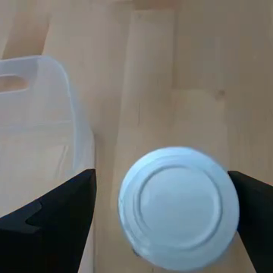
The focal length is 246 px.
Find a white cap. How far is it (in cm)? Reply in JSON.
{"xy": [179, 206], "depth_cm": 8.9}
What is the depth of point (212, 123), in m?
0.206
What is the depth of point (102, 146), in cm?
21.4
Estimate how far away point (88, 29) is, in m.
0.261
